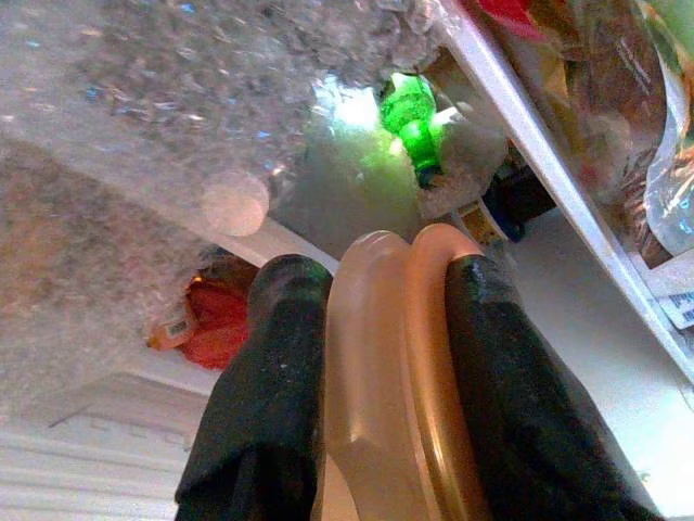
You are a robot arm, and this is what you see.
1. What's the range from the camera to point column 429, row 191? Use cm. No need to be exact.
50 cm
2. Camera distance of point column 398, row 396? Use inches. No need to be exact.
3 in
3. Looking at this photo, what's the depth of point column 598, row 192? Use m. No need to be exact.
0.21 m
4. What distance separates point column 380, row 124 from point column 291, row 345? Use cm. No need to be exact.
50 cm
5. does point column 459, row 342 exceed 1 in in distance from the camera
Yes
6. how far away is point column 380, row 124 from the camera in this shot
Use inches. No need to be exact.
21 in
